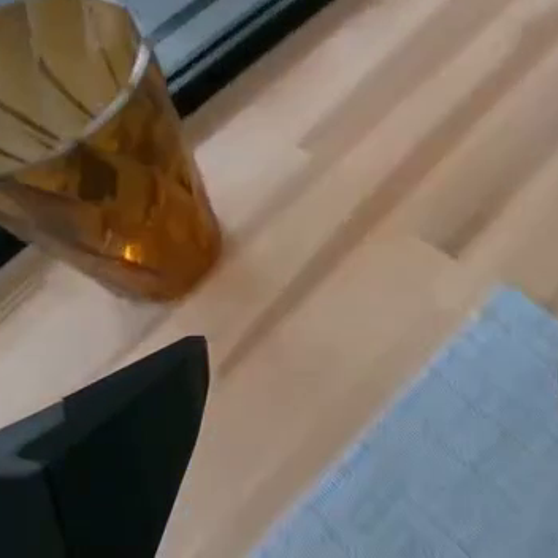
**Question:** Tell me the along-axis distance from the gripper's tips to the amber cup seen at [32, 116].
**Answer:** about 4.8 inches

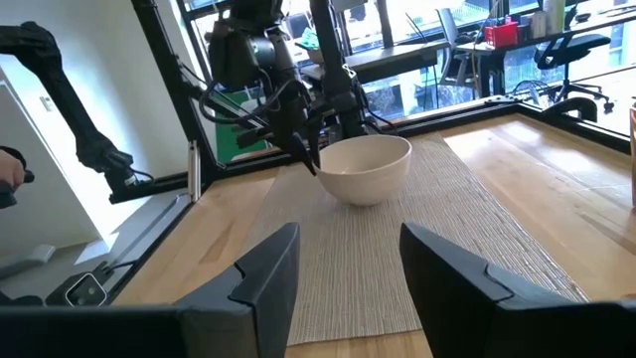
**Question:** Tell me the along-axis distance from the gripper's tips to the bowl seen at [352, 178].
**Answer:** about 12.3 inches

